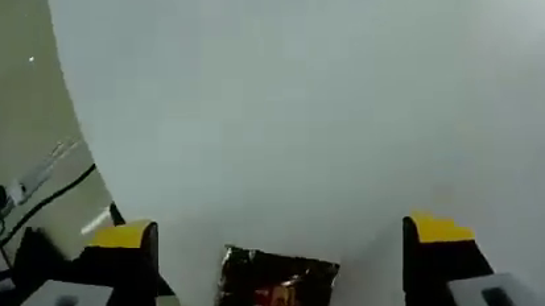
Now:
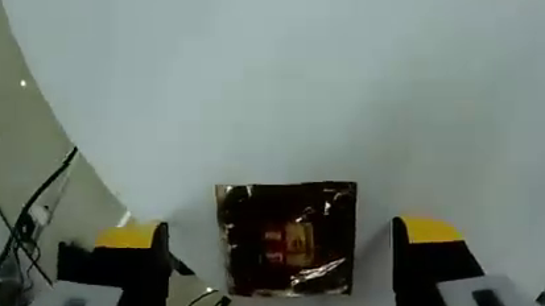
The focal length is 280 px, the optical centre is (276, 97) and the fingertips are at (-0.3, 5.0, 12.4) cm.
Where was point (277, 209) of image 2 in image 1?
[270, 272]
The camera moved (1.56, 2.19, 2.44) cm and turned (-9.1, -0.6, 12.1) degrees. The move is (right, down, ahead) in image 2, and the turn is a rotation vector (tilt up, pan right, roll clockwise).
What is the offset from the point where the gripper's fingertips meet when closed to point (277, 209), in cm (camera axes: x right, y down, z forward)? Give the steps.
Same point in image 1: (270, 272)
Lens distortion: too large to triangulate
Estimated depth ≈ 12.2 cm
Right of the camera ≈ 0.1 cm
Down from the camera ≈ 5.2 cm
Offset = (right, down, depth) − fingertips = (0.1, 5.2, 12.2) − (-0.3, 5.0, 12.4) = (0.4, 0.2, -0.2) cm
Would closing now pinch that exact spot? yes
